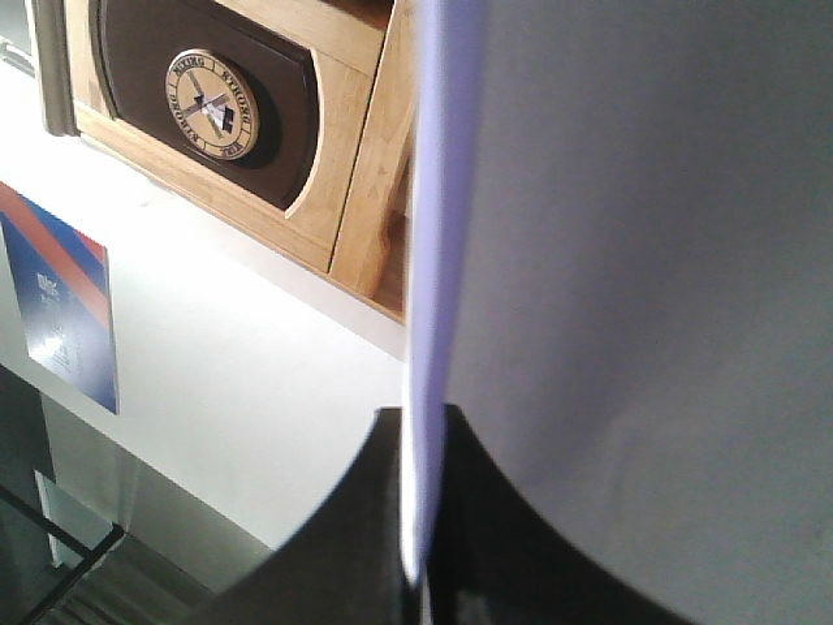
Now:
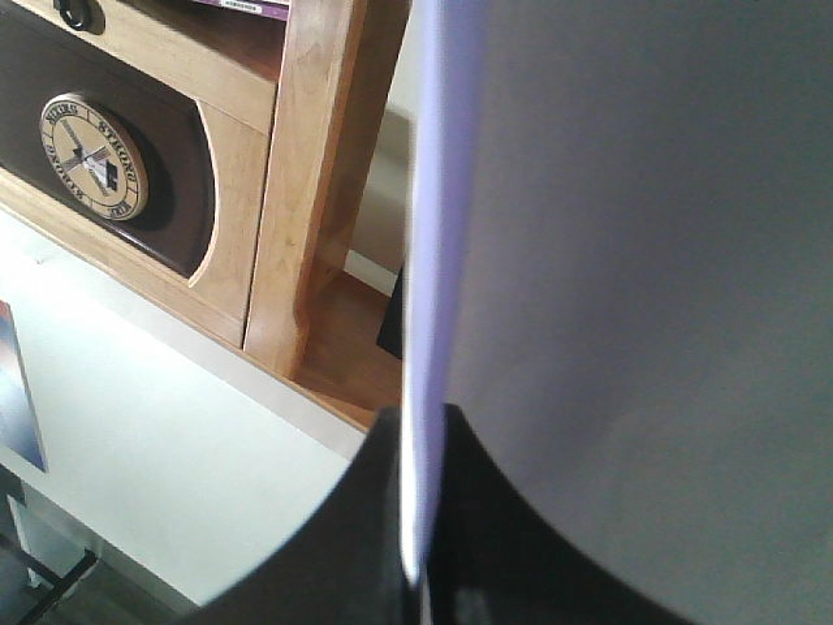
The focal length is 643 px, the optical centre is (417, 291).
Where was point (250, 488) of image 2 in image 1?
[321, 407]
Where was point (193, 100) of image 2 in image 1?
[308, 50]
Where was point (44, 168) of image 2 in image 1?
[164, 116]
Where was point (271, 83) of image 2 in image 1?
[380, 32]
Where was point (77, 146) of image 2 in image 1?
[199, 94]
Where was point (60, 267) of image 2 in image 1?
[162, 208]
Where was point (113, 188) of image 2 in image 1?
[228, 130]
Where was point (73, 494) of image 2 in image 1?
[142, 433]
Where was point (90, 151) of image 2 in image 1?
[210, 98]
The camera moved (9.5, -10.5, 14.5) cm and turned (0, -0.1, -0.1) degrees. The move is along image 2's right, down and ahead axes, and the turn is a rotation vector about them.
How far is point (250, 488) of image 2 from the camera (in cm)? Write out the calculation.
In image 1: (321, 407)
Lens distortion: small
With the camera's turn undone = (321, 407) rotated by (0, 0.1, 0.1) degrees = (322, 407)
Shift in y = 407 − 488 = -81 px
Pixels from centre = 407 − 291 = 116 px
Depth = (focal length × move down − pixels from centre × move ahead) ÷ shift = (643 × (-10.5) − 116 × 14.5) ÷ (-81) = (-6751.5 − 1682) ÷ (-81) = -8433.5 ÷ (-81) = 104.1 cm
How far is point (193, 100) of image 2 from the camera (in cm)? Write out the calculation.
In image 1: (308, 50)
Lens distortion: small
With the camera's turn undone = (308, 50) rotated by (0, 0.1, 0.1) degrees = (310, 50)
Shift in x = 310 − 193 = 117 px
Pixels from centre = 310 − 417 = -107 px
Depth = (focal length × move right − pixels from centre × move ahead) ÷ shift = (643 × 9.5 − (-107) × 14.5) ÷ 117 = (6108.5 − (-1551.5)) ÷ 117 = 7660 ÷ 117 = 65.5 cm
